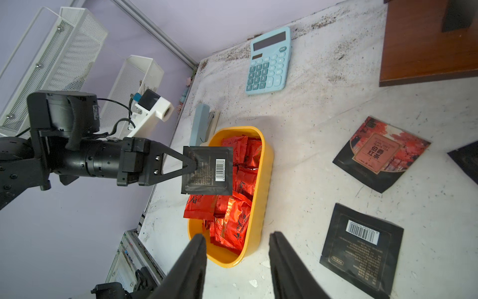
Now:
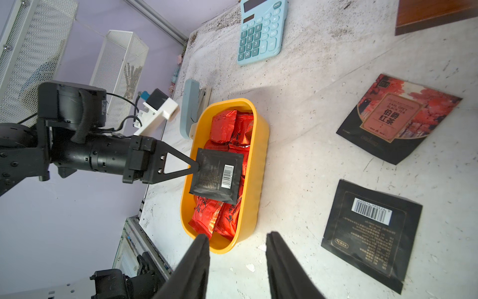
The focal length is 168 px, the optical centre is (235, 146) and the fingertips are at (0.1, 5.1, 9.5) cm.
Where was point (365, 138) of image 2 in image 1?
[356, 169]
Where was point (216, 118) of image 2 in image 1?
[227, 142]
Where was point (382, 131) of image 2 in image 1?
[370, 164]
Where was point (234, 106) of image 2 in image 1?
[243, 131]
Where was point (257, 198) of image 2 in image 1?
[262, 216]
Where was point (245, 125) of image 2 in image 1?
[253, 149]
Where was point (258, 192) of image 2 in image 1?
[263, 211]
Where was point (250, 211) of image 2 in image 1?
[255, 228]
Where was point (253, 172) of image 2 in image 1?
[259, 192]
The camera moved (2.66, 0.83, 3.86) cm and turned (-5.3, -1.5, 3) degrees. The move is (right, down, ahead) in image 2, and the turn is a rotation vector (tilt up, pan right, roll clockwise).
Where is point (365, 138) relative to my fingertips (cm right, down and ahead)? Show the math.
Same point in image 1: (356, 169)
Lens distortion: small
With the camera's turn undone = (356, 169) rotated by (5.3, 1.5, -3) degrees = (363, 147)
Parallax in y = 147 − 138 = 9 px, too small to triangulate
Depth by eye ≈ 22.0 cm
Right of the camera = (x − centre x) × depth / focal length = (365 − 235) × 22.0 / 168 = 17.0 cm
Down from the camera = (y − centre y) × depth / focal length = (138 − 146) × 22.0 / 168 = -1.0 cm
From the fingertips = (right, down, depth) − fingertips = (17.0, -1.0, 22.0) − (0.1, 5.1, 9.5) = (16.9, -6.1, 12.5) cm
Between the fingers? no
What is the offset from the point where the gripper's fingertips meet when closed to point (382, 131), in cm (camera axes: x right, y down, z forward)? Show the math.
Same point in image 1: (370, 164)
Lens distortion: small, but non-square pixels can throw off triangulation
Depth by eye ≈ 20.9 cm
Right of the camera ≈ 18.3 cm
Down from the camera ≈ -1.7 cm
From the fingertips = (right, down, depth) − fingertips = (18.3, -1.7, 20.9) − (0.1, 5.1, 9.5) = (18.2, -6.8, 11.4) cm
Between the fingers? no
